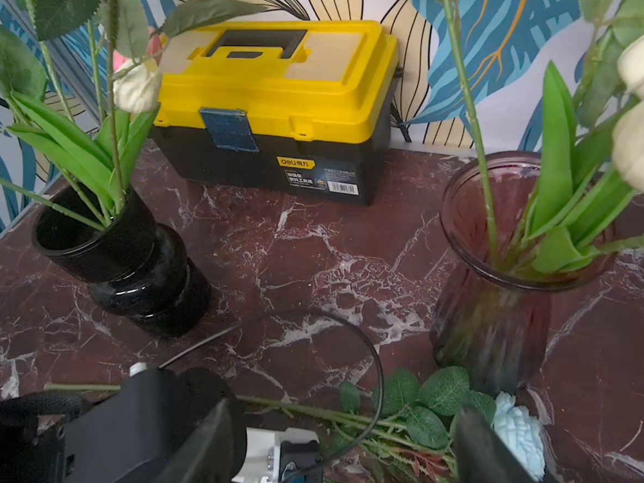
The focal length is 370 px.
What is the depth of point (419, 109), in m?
0.573
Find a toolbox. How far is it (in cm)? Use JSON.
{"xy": [277, 92], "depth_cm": 41.9}
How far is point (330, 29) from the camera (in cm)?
47.5
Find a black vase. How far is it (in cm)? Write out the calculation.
Position in the image: (146, 280)
Endpoints: (92, 296), (158, 224)
Span in pixels = √((158 − 92)² + (296 − 224)²) = 98 px
True span ≈ 9.4 cm
Distance from the camera = focal length × true span ÷ span in pixels = 370 × 9.4 ÷ 98 = 35.5 cm
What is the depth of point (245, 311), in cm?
46.1
